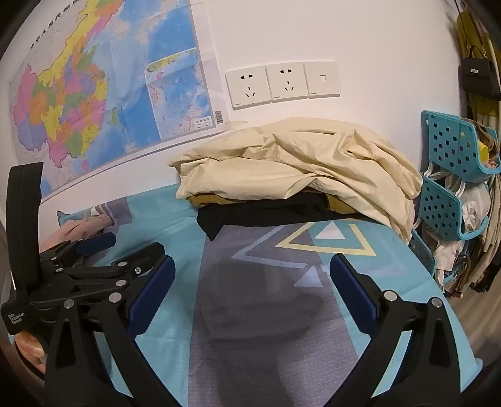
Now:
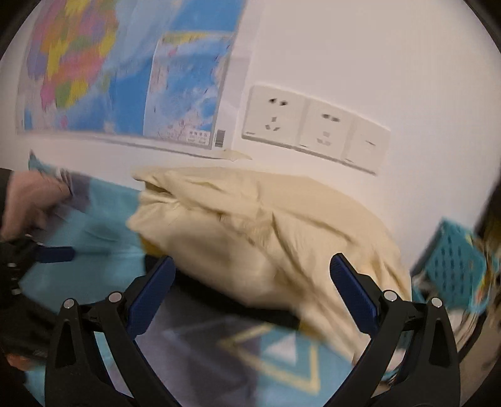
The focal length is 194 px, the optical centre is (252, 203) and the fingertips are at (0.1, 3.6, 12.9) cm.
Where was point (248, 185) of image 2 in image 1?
[251, 131]
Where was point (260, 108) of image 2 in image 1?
[237, 85]
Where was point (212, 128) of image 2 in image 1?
[210, 112]
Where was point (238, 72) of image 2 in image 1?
[211, 69]
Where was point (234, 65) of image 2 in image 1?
[207, 66]
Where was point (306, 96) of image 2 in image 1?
[264, 64]
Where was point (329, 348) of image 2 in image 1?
[365, 219]
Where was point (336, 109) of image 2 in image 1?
[287, 64]
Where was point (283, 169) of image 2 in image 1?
[271, 119]
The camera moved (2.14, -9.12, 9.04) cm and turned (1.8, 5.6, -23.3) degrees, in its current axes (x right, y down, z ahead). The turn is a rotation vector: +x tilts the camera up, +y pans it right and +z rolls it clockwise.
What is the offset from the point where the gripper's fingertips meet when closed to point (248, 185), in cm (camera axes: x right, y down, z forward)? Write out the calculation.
Match in image 1: (251, 131)
Lens distortion: too large to triangulate
Depth: about 22.4 cm
Right of the camera = (x - centre x) * depth / focal length = (248 - 252) * 22.4 / 194 = -0.5 cm
Down from the camera = (y - centre y) * depth / focal length = (185 - 203) * 22.4 / 194 = -2.1 cm
From the fingertips = (right, down, depth) - fingertips = (-0.5, -2.1, 22.4) - (0.1, 3.6, 12.9) = (-0.6, -5.7, 9.5) cm
Would the fingertips close on that exact spot? no
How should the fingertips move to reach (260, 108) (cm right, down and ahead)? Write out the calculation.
Match in image 1: (237, 85)
Lens distortion: too large to triangulate
Depth: about 26.9 cm
Right of the camera: about 1.3 cm
Down from the camera: about -14.4 cm
From the fingertips = (right, down, depth) - fingertips = (1.3, -14.4, 26.9) - (0.1, 3.6, 12.9) = (1.2, -18.0, 14.0) cm
Would the fingertips close on that exact spot? no
